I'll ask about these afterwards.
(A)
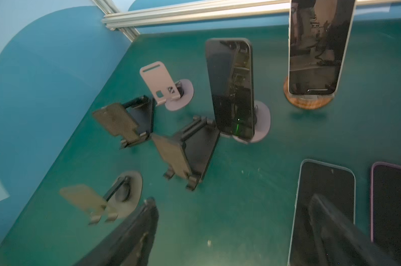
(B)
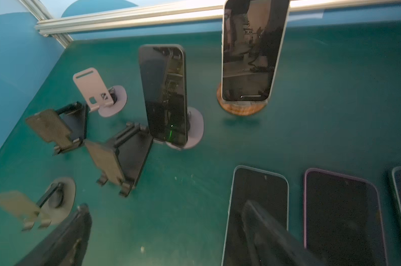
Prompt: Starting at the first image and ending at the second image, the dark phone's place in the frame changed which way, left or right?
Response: left

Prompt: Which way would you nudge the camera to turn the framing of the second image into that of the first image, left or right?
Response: left

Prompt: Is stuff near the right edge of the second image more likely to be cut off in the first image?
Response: yes

